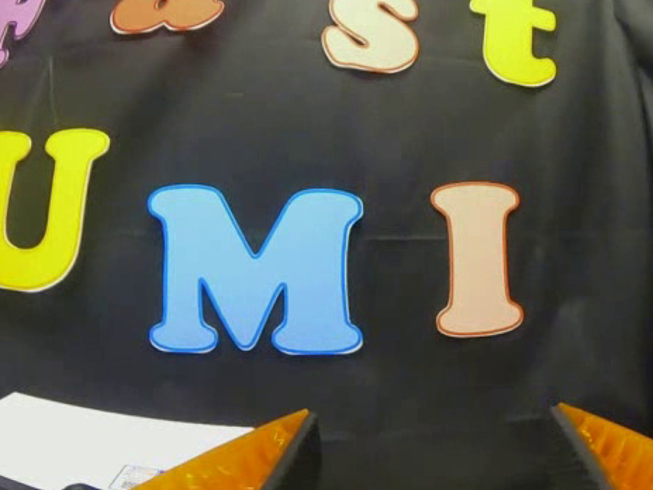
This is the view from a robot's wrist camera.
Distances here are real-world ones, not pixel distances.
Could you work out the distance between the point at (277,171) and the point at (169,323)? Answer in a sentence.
Between the point at (277,171) and the point at (169,323), the distance is 32.3cm.
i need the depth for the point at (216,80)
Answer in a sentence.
The point at (216,80) appears at a camera distance of 69.6cm.
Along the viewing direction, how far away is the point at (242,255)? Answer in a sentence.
The estimated depth of the point at (242,255) from the camera is 69.8cm.
